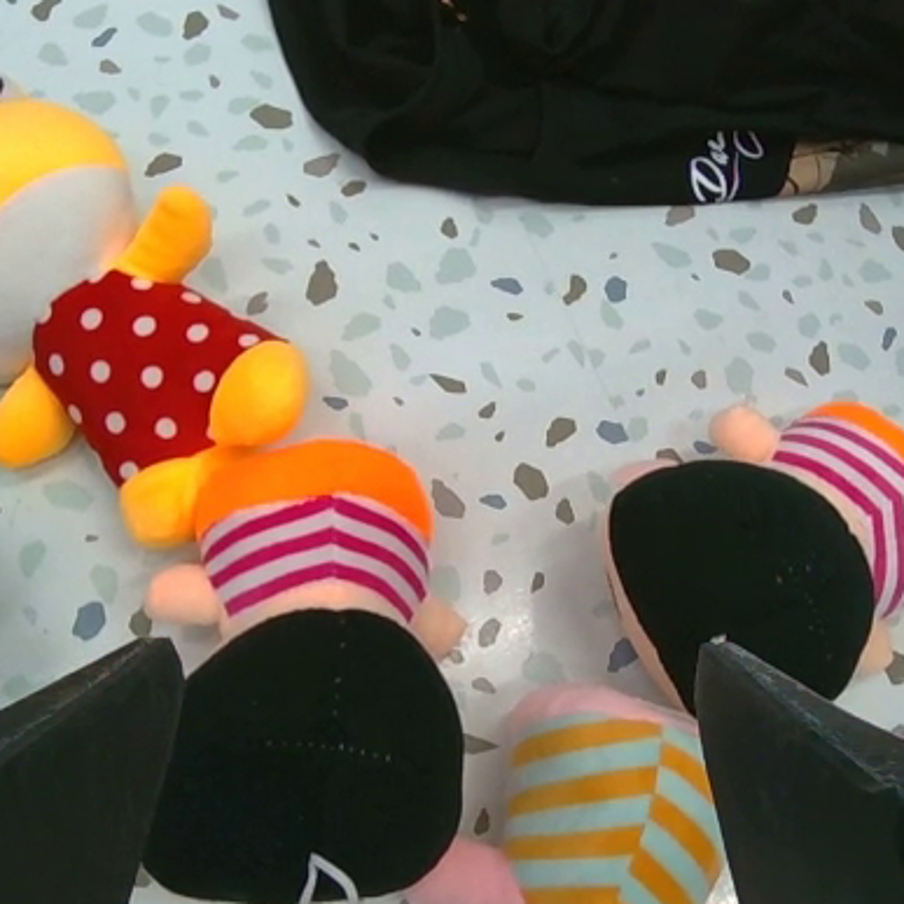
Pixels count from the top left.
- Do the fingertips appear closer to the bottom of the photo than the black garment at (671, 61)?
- yes
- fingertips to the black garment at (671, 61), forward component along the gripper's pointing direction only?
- 418 millimeters
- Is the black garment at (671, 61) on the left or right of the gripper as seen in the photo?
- right
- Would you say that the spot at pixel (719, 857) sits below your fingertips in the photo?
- yes
